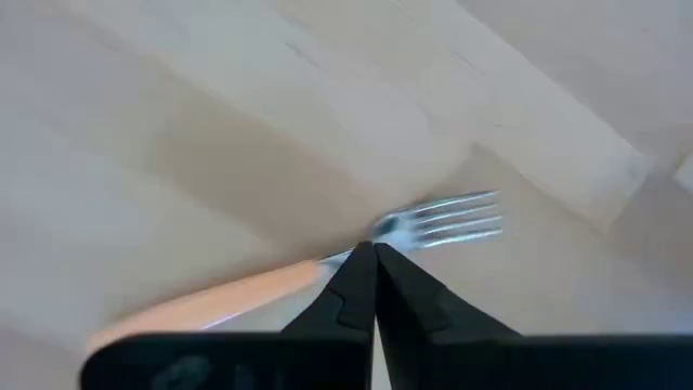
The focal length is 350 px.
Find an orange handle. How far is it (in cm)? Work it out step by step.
Pixel: (200, 309)
Opposite edges: (89, 347), (318, 270)
Apparent size = √((318 - 89)² + (347 - 270)²) = 242 px
Physical size ≈ 11.8 cm
Distance from the camera = focal length · physical size / apparent size = 350 · 11.8 / 242 = 17.1 cm
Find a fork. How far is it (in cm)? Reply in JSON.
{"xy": [450, 220], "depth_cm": 17.9}
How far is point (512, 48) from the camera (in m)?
0.162
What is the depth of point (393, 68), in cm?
15.8
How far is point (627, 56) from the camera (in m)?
0.170
